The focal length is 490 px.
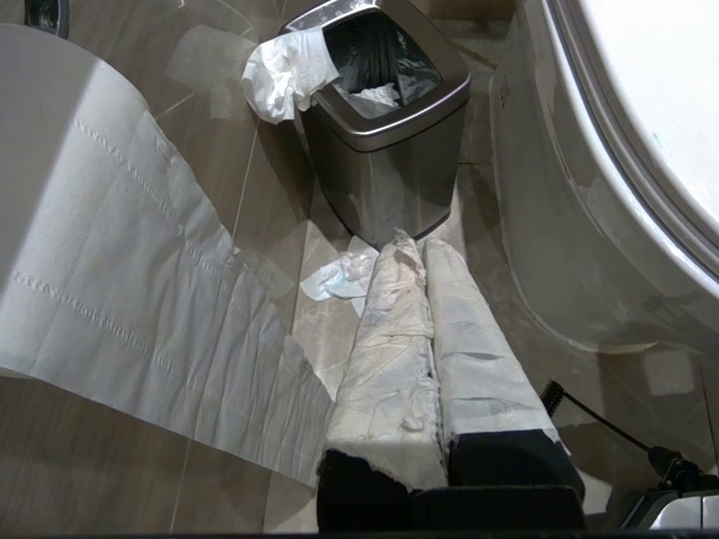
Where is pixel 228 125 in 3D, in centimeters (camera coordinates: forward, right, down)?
(48.5, -12.9, -14.3)

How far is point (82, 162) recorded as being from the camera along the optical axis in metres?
0.152

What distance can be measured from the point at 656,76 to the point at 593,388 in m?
0.466

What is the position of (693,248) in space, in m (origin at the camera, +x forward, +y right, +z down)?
(0.300, 0.216, -0.013)

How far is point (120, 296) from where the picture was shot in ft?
0.573

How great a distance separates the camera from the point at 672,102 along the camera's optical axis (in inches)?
12.61

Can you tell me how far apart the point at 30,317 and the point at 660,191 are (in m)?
0.347

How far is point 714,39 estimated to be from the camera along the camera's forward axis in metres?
0.337

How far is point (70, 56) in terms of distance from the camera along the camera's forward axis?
0.502 feet

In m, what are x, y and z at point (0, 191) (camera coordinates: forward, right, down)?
(0.138, -0.102, -0.022)

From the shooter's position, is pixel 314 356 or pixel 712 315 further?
pixel 314 356

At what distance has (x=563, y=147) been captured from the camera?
0.392 metres

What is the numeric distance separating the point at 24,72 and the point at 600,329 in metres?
0.564

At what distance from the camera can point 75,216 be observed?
0.497 feet

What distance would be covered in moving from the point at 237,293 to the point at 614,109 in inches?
11.33

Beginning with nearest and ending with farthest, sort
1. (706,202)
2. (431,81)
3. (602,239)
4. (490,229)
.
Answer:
(706,202) < (602,239) < (431,81) < (490,229)

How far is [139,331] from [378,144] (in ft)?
1.305

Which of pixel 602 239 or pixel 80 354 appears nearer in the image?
pixel 80 354

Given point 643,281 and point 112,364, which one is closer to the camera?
point 112,364

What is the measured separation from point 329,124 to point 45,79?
41.8 centimetres

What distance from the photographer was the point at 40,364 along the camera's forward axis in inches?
5.68

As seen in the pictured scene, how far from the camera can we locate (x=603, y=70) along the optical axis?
0.344m

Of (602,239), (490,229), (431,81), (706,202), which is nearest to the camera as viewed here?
(706,202)
